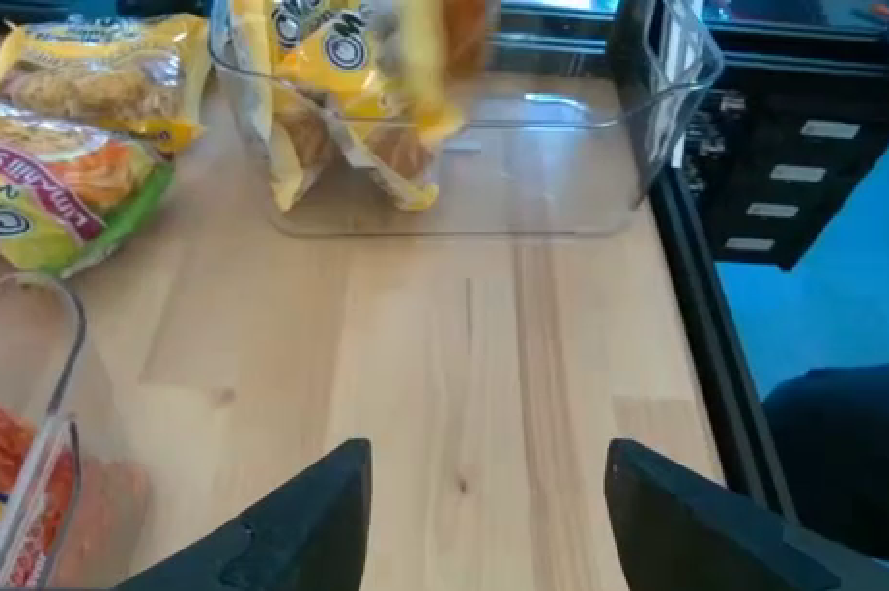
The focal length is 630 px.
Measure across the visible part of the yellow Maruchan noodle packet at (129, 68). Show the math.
Real size ≈ 13.6 cm
Edges: (10, 32), (201, 90)
Size in pixels = √((201 - 10)² + (90 - 32)²) = 200 px
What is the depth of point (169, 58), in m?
0.403
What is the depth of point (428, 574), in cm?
26.4
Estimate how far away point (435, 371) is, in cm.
32.2
